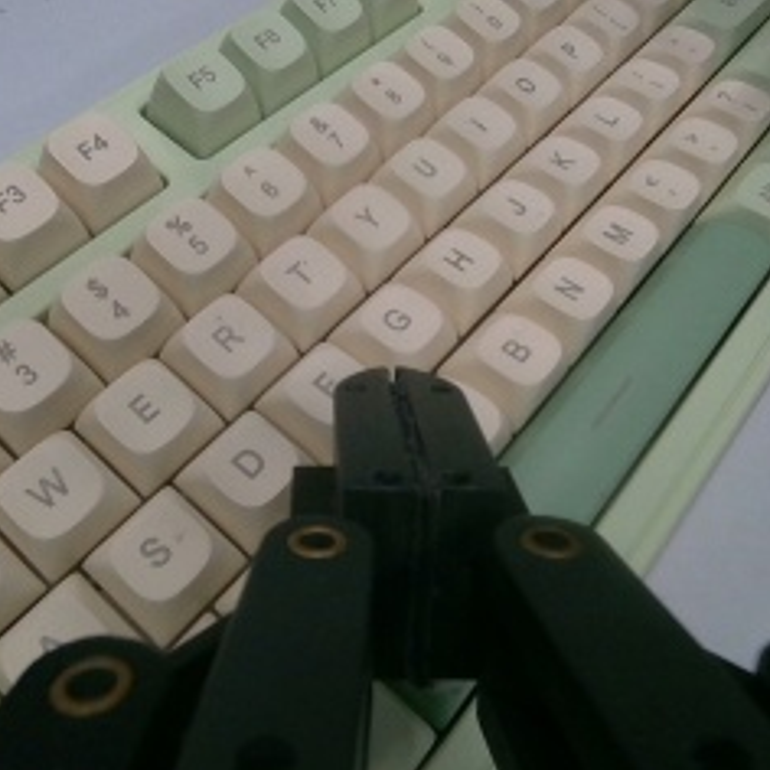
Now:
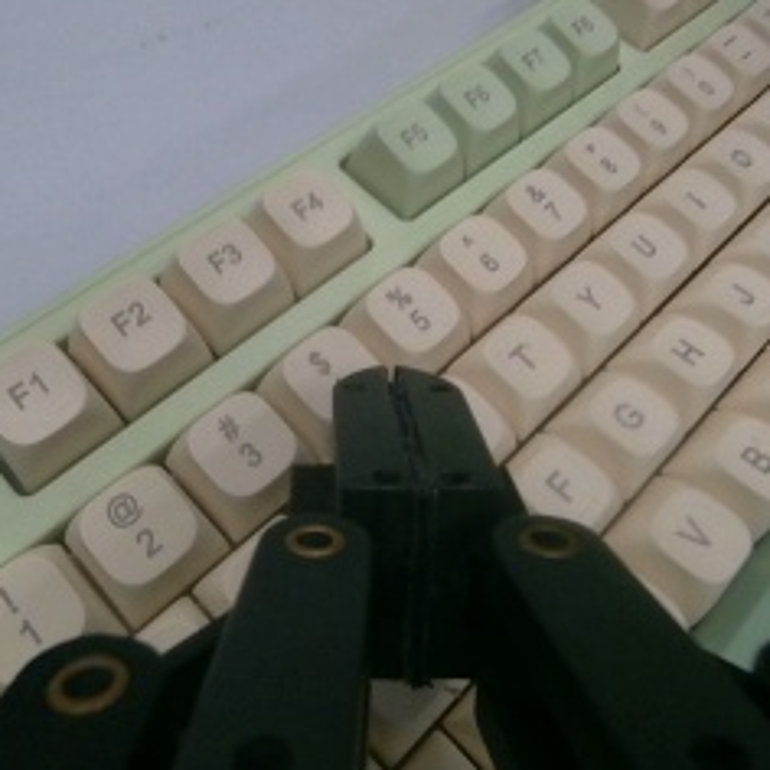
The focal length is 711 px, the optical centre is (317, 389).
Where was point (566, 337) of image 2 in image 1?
[342, 253]
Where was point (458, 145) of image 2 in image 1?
[247, 84]
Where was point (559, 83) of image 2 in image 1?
[351, 24]
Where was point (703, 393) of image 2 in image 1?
[468, 295]
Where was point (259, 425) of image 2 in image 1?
[36, 348]
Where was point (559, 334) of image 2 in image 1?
[335, 251]
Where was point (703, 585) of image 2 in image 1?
hidden
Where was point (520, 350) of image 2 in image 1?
[296, 267]
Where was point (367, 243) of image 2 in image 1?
[161, 181]
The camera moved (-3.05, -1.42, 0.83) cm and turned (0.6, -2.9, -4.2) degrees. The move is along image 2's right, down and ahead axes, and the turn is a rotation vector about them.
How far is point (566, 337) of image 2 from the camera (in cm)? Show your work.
Match in image 1: (342, 253)
Lens distortion: small
Corrected for the turn = (342, 253) rotated by (-0.6, 2.9, 4.2) degrees = (388, 264)
Shift in x = 388 - 566 = -178 px
Pixels from centre = 388 - 317 = 71 px
Depth = (focal length * move right - pixels from centre * move ahead) / shift = (711 * (-3.05) - 71 * 0.83) / (-178) = (-2168.55 - 58.93) / (-178) = -2227.48 / (-178) = 12.5 cm
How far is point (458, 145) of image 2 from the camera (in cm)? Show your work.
Match in image 1: (247, 84)
Lens distortion: small
Corrected for the turn = (247, 84) rotated by (-0.6, 2.9, 4.2) degrees = (305, 91)
Shift in x = 305 - 458 = -153 px
Pixels from centre = 305 - 317 = -12 px
Depth = (focal length * move right - pixels from centre * move ahead) / shift = (711 * (-3.05) - (-12) * 0.83) / (-153) = (-2168.55 - (-9.96)) / (-153) = -2158.59 / (-153) = 14.1 cm
